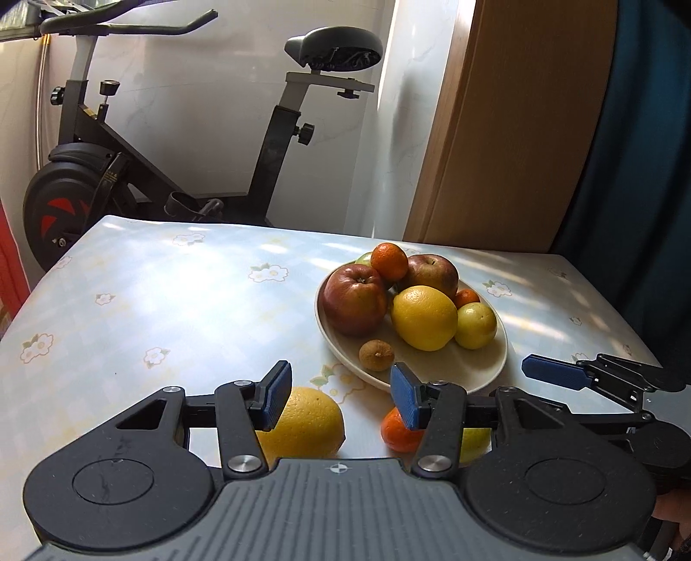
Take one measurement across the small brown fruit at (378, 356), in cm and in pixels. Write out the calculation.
True span ~ 3.0 cm
Edge pixels: (358, 351), (394, 360)
Apparent span = sqrt((394 - 358)**2 + (360 - 351)**2) = 37 px
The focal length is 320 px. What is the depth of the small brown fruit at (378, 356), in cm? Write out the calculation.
Distance = focal length * true span / apparent span = 320 * 3.0 / 37 = 25.9 cm
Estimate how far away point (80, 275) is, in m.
0.30
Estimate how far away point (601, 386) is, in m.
0.17
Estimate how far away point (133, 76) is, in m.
0.70
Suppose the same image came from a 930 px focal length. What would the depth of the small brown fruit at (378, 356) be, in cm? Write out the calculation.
Distance = focal length * true span / apparent span = 930 * 3.0 / 37 = 75.4 cm
